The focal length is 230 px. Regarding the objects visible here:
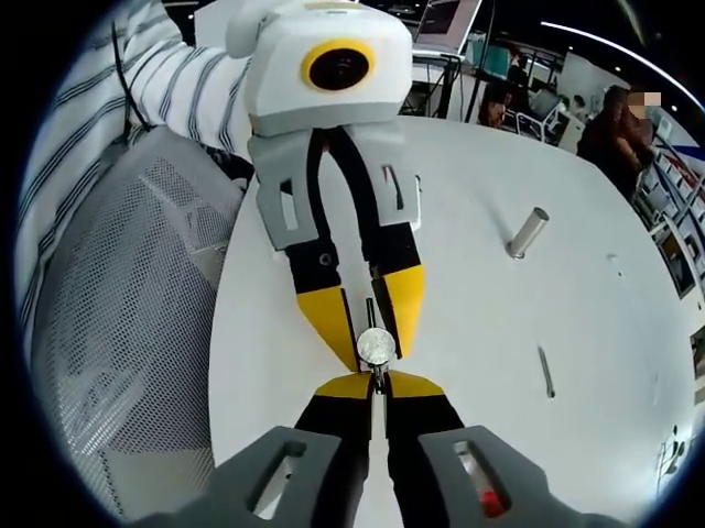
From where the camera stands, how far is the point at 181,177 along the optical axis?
0.639 ft

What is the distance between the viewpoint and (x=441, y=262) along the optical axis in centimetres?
22.2

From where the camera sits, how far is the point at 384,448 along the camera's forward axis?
0.425 ft

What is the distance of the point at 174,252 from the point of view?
18.8 centimetres

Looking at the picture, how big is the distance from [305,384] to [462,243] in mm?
204

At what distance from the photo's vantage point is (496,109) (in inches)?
56.19

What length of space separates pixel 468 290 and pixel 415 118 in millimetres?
451

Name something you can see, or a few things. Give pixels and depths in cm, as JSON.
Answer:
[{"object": "thin cotter pin", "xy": [377, 377], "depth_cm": 10.5}]

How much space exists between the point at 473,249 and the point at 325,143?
184 mm

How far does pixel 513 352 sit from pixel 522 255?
0.115 metres

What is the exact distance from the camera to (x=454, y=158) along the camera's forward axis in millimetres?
346

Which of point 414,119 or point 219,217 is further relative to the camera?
point 414,119

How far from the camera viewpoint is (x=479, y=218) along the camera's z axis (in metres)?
0.262

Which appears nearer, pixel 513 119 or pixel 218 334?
pixel 218 334

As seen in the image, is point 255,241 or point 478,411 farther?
point 255,241

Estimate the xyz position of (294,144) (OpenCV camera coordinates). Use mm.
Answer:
(-35, -61, 99)

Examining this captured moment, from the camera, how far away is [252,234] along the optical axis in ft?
0.776

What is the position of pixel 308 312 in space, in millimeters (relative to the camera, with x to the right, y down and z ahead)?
(-26, 20, 102)
